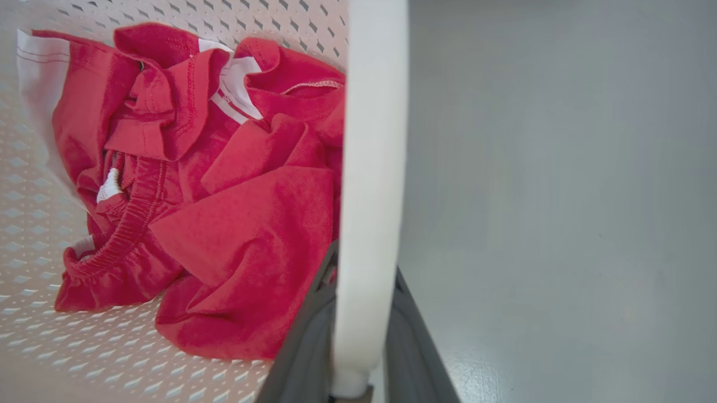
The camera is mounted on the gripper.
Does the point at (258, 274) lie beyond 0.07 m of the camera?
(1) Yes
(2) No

1

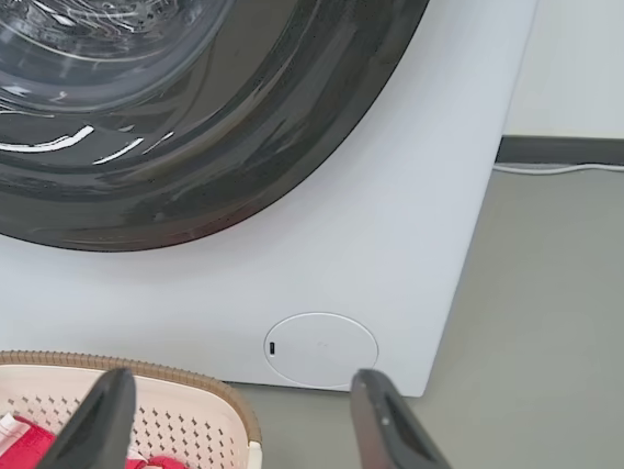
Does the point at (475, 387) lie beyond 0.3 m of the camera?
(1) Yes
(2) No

1

